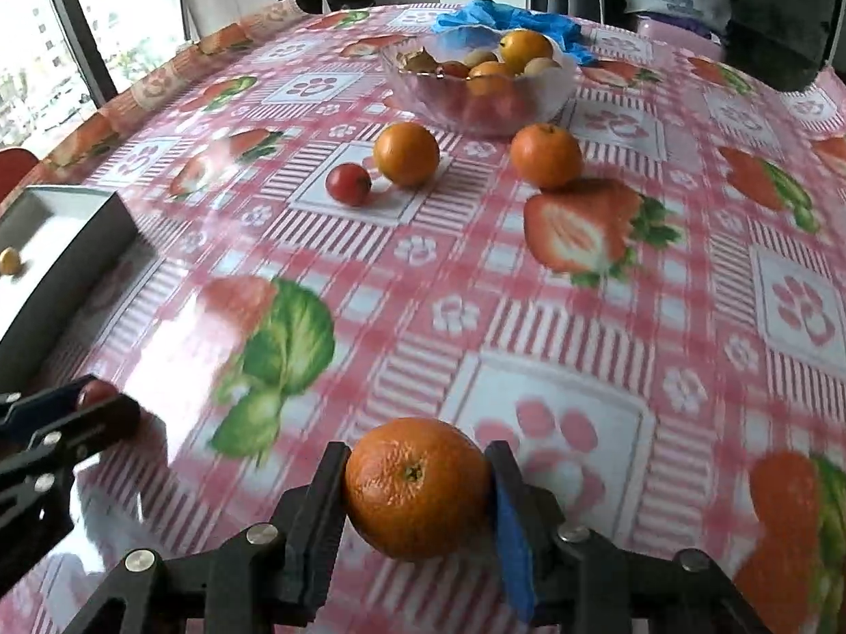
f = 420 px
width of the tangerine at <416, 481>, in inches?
About 1.4 in.
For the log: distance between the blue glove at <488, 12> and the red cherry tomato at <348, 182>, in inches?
About 13.4 in.
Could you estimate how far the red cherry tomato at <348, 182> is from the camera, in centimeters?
About 19.9 cm.
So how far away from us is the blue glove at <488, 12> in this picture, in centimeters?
About 34.7 cm.
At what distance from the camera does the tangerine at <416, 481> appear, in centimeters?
About 9.3 cm.
